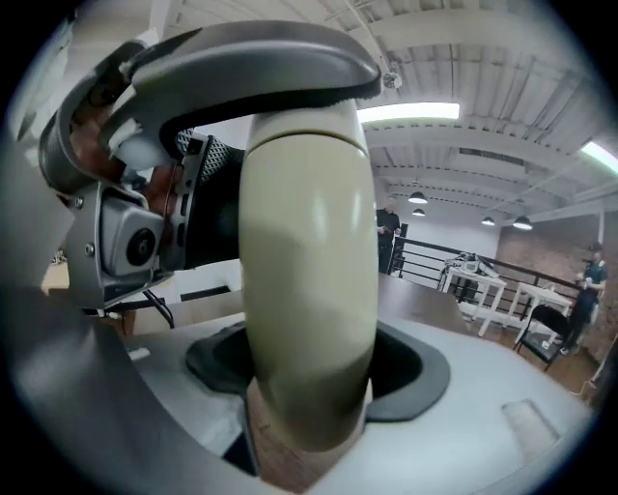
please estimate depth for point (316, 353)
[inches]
Approx. 2.7 in.
